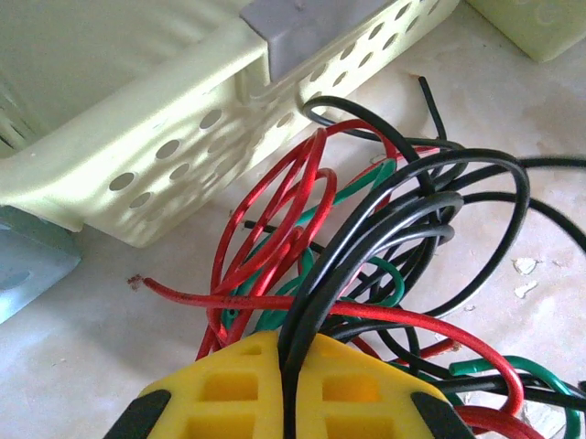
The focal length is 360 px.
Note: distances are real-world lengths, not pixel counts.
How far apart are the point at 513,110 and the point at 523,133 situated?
0.042ft

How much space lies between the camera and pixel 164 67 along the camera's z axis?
7.1 cm

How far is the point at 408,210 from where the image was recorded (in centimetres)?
7.8

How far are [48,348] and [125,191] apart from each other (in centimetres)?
7.7

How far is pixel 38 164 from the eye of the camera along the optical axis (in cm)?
6.3

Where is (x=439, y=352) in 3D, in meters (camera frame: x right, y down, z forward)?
(0.054, 0.046, 0.126)

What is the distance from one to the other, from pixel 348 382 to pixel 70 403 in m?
0.11

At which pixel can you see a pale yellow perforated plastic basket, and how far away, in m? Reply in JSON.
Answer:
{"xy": [137, 128], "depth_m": 0.067}

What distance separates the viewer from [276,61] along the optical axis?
0.08 metres

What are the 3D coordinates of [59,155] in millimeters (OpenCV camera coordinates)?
(-41, -12, 64)

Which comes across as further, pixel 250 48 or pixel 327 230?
pixel 327 230

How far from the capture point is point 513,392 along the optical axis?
0.09m

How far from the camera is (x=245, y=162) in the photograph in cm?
14.6

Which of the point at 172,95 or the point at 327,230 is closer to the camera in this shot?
the point at 172,95

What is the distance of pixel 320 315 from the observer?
0.07m

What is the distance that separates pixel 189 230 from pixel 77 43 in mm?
110

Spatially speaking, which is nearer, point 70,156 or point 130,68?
point 70,156

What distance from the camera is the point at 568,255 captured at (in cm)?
14.9
